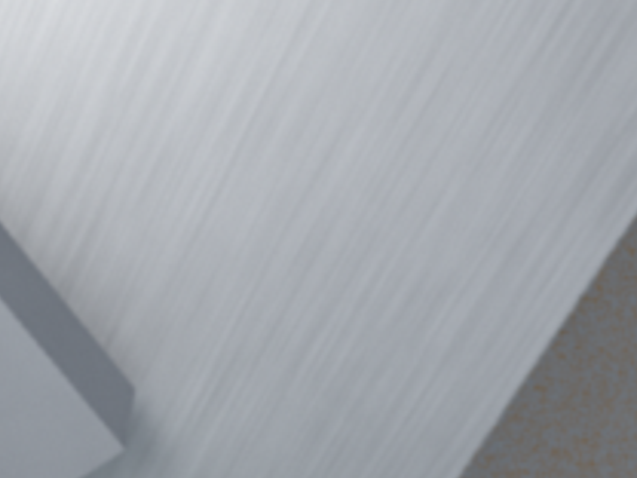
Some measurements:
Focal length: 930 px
how far away is the spot at pixel x=292, y=317 from the spot at pixel x=1, y=329
Options: 29 cm | 16 cm | 9 cm | 50 cm
9 cm
Kindly provide the distance between the spot at pixel x=191, y=68 and the spot at pixel x=565, y=464.
Options: 69 cm | 121 cm
121 cm
how far apart the spot at pixel x=75, y=142 and the spot at pixel x=623, y=72
Options: 16 cm | 25 cm
16 cm
distance from camera to the spot at pixel x=565, y=464?
Options: 217 cm | 137 cm
137 cm
I'm trying to tell which is farther from the camera, the spot at pixel x=589, y=179 or the spot at pixel x=1, y=329.
Options: the spot at pixel x=589, y=179 | the spot at pixel x=1, y=329
the spot at pixel x=589, y=179
Could you estimate how far the spot at pixel x=75, y=142 is from the camera?
Options: 50 cm | 15 cm | 91 cm | 27 cm
27 cm
What depth does the camera see the spot at pixel x=623, y=72 at?
Options: 9 cm | 29 cm | 16 cm
29 cm
